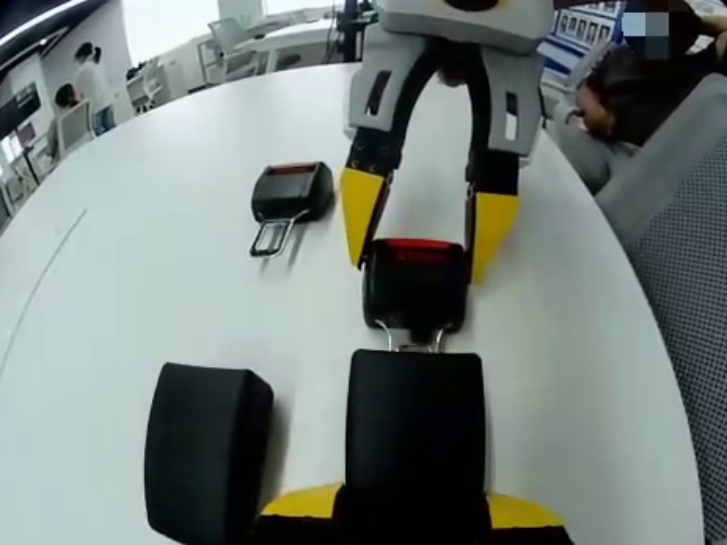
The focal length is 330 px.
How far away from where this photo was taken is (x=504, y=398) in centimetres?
13.5

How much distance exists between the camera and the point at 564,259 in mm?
190

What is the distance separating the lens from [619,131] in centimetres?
63.5

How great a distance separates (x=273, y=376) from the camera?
15.4 centimetres

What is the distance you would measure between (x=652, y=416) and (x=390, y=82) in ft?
0.73

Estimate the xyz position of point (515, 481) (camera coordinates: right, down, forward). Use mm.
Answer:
(63, 87, 109)

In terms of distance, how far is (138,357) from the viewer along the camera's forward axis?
16.9 centimetres

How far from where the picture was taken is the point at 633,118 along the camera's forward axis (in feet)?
1.97

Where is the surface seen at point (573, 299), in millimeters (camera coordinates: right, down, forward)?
(124, 12, 169)

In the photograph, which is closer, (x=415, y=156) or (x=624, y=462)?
(x=624, y=462)

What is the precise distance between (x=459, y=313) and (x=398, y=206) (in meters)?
0.11

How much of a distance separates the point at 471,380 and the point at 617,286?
14.8 centimetres

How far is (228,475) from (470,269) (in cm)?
14.6

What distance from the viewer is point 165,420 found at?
0.11 meters

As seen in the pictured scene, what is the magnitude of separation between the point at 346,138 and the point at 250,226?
0.14 meters

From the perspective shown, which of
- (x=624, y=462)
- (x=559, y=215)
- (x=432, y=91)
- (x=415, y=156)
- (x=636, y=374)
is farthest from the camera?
(x=432, y=91)

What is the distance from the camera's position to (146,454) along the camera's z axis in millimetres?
102

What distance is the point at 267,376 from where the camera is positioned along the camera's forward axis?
15.4cm

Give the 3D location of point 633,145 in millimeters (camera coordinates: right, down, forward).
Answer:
(674, -380, 613)

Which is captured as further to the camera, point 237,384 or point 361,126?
point 361,126

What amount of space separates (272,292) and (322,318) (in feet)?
0.12

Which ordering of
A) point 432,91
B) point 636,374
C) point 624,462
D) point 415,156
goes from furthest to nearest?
point 432,91 → point 415,156 → point 636,374 → point 624,462
